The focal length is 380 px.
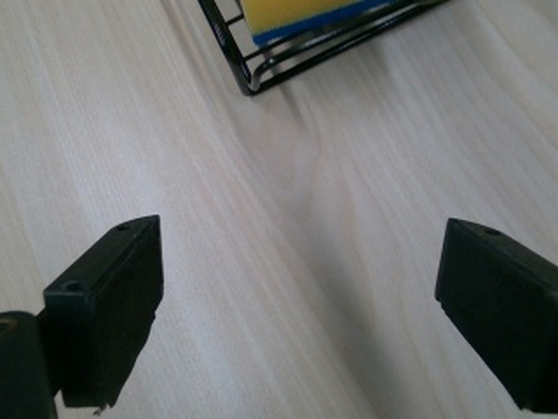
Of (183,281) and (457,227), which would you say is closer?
(457,227)

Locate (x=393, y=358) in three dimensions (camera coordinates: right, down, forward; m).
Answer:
(0.049, 0.064, 0.165)

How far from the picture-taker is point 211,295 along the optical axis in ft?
0.571

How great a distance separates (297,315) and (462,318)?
9.2cm

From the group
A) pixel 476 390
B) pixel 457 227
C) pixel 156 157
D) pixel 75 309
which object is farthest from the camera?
pixel 156 157

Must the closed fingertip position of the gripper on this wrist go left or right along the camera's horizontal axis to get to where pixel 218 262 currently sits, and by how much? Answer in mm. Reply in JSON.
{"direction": "left", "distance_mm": 32}

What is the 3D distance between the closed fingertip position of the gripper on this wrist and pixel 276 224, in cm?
6.4

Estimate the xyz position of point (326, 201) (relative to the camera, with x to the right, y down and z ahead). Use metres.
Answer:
(0.022, -0.004, 0.176)

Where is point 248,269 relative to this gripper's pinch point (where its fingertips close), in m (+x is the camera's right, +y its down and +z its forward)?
(-0.018, 0.021, 0.062)

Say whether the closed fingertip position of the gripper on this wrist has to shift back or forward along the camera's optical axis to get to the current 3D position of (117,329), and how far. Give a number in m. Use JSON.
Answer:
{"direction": "back", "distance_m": 0.041}

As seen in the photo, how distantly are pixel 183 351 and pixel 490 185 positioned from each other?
15.6 cm

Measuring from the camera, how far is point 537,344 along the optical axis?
0.067m

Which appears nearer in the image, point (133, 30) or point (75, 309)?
point (75, 309)

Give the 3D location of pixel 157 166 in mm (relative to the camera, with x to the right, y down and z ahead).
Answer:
(-60, -21, 184)

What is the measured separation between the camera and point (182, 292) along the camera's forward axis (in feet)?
0.576

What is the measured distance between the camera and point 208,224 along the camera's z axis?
0.586 feet

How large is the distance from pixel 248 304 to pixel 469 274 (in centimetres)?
10.8

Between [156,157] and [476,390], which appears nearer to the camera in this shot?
[476,390]

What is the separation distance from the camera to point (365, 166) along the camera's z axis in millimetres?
176

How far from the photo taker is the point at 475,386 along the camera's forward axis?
0.161m

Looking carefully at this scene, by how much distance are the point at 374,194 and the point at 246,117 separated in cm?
7.1

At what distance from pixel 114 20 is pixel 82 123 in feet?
0.191

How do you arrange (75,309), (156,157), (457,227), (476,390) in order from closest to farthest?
(75,309), (457,227), (476,390), (156,157)

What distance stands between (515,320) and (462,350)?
10.4 cm

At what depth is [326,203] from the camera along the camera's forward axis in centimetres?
17.5

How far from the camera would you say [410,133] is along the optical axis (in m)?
0.177

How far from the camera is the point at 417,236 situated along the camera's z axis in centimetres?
17.1
